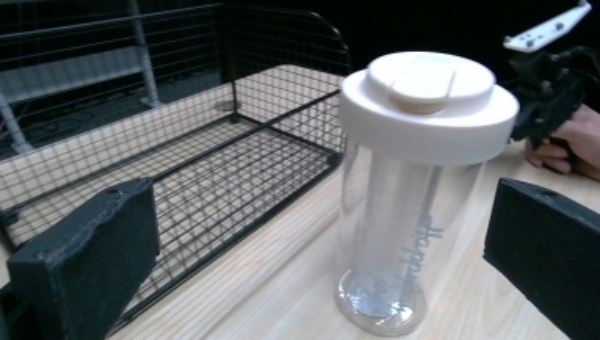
Along the viewing direction, how far away is the spot at (351, 127)? Approx. 16.7 cm.
What depth does the camera see the smooth matt cream lid located at (428, 102) at? Approx. 14.0 cm.
What's the depth of the spot at (13, 187) in this frame? Approx. 36.8 cm.
Say which is nearer to the lens: the spot at (218, 323) or the spot at (372, 152). The spot at (372, 152).
How long would a straight line from the spot at (541, 60) to the smooth matt cream lid located at (428, 102) be? Approx. 29.6 cm.
